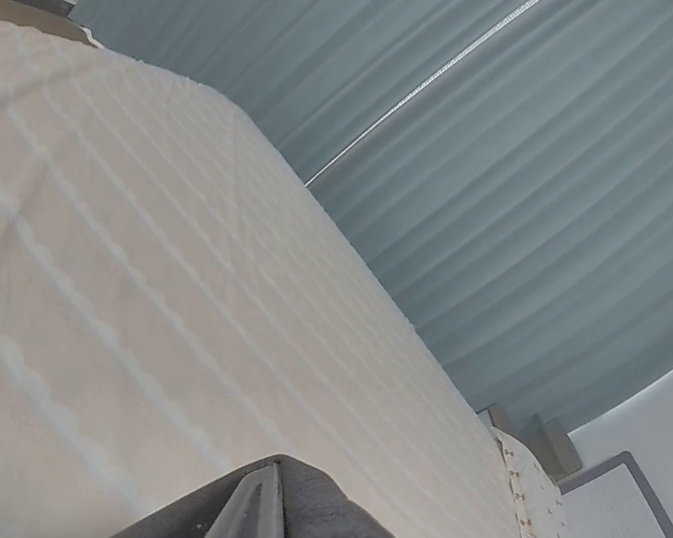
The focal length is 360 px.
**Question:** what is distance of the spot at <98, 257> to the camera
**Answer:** 28.3cm.

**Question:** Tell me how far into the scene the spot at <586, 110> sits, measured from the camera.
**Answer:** 122.2cm.

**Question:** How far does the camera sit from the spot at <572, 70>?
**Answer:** 119.6cm.

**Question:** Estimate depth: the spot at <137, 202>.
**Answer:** 37.8cm.

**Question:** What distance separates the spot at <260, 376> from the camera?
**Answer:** 38.0cm.

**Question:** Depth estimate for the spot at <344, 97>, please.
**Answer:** 137.1cm.

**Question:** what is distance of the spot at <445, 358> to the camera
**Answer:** 156.3cm.

